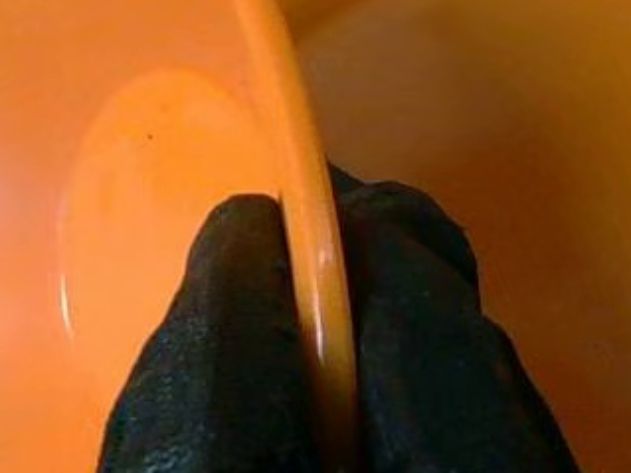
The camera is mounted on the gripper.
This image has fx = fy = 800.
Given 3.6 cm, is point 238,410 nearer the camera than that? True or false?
False.
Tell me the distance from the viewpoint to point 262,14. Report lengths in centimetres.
7
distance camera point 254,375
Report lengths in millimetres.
64
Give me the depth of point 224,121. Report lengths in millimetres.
140
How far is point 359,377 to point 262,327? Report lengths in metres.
0.01
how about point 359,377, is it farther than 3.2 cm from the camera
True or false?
True.
